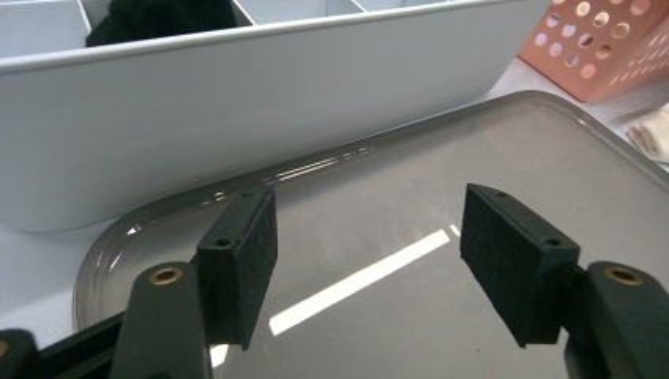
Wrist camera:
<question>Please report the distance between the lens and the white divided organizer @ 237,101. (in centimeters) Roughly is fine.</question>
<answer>about 13 cm</answer>
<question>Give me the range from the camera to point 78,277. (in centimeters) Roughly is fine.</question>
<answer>about 12 cm</answer>
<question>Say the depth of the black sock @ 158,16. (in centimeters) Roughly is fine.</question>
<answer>about 11 cm</answer>
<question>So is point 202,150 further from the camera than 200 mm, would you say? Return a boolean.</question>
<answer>false</answer>
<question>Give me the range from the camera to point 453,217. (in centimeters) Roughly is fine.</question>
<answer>about 17 cm</answer>
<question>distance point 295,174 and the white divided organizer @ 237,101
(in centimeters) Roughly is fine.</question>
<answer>about 5 cm</answer>
